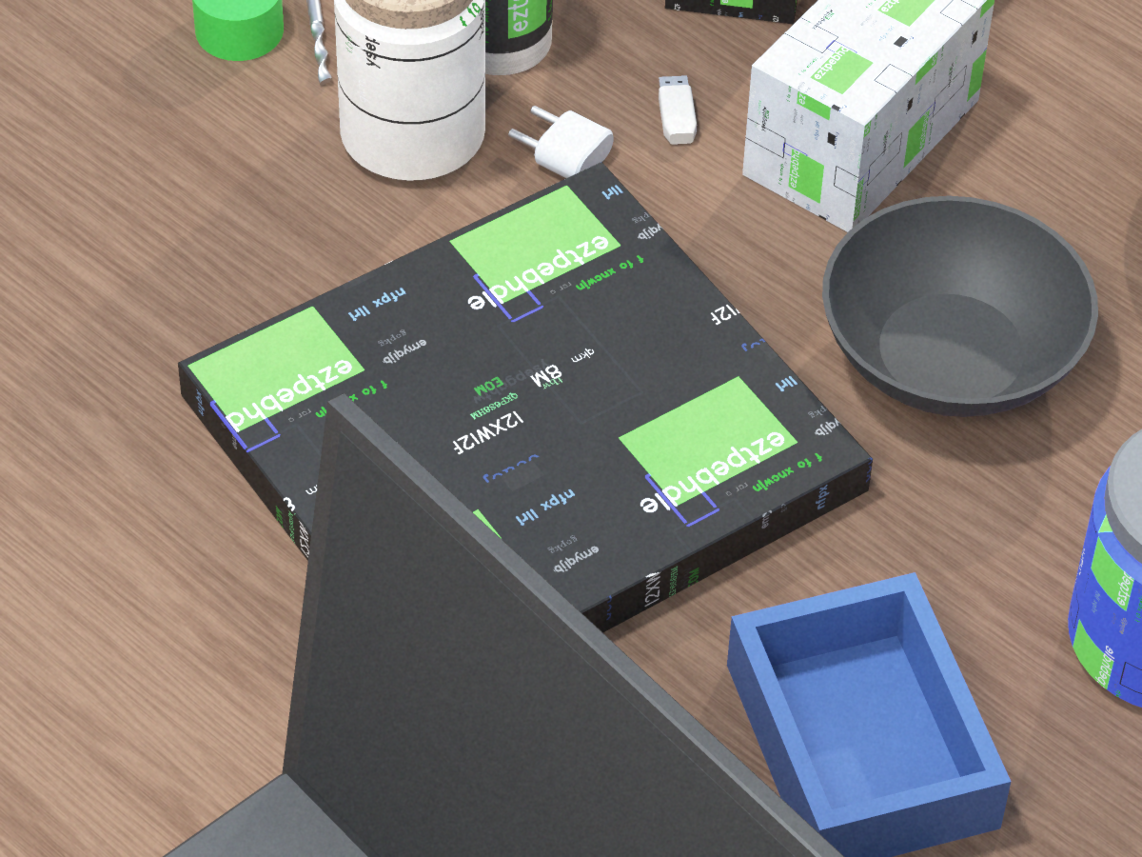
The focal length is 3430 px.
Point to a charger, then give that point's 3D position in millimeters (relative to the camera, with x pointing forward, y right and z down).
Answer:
(567,143), at (1647, -2, -137)

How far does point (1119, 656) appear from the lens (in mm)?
1446

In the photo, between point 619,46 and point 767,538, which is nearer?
point 767,538

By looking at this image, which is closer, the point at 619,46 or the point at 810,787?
the point at 810,787

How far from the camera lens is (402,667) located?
1.313 meters

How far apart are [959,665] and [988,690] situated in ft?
0.057

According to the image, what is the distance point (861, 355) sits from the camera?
157.2cm

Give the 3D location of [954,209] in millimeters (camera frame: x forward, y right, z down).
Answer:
(1601, 179, -102)

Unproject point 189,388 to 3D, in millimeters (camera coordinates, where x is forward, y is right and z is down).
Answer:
(1549, -172, -18)

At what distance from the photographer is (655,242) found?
62.96 inches

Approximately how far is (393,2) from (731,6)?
0.227 metres

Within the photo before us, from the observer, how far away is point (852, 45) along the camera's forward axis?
161.2 cm

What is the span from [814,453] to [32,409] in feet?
1.167

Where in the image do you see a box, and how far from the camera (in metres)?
(861, 99), 1.589 metres

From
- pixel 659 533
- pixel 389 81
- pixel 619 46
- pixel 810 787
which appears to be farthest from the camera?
pixel 619 46

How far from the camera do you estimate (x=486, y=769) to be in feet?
4.254

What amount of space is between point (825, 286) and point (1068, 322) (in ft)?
0.376

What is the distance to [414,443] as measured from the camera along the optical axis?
1.521 metres

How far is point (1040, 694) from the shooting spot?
1.473 meters
